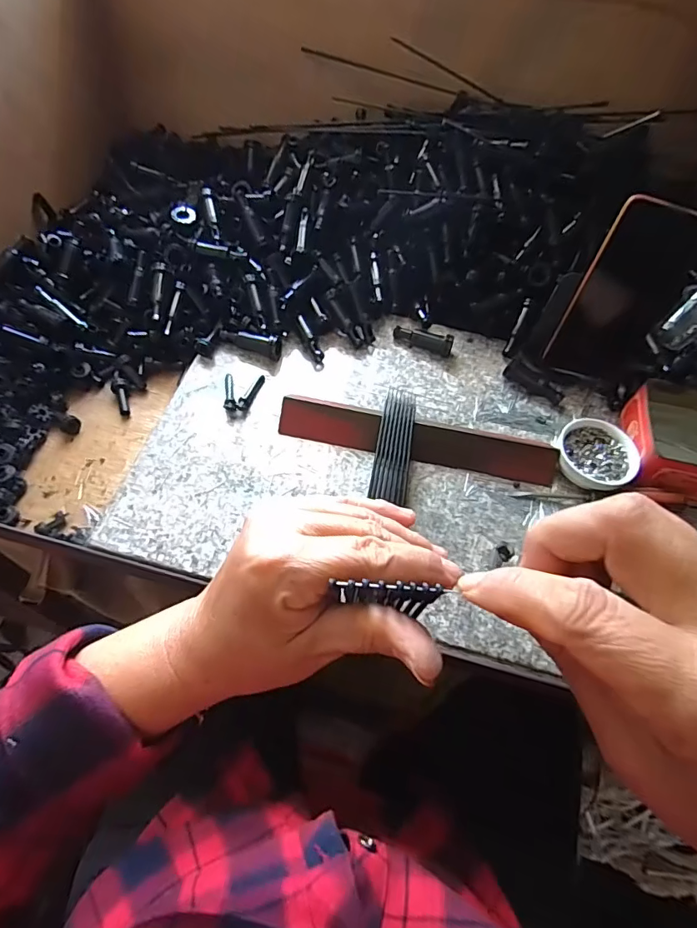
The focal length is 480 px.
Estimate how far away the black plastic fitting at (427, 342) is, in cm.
53.0
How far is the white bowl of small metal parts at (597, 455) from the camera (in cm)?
45.6
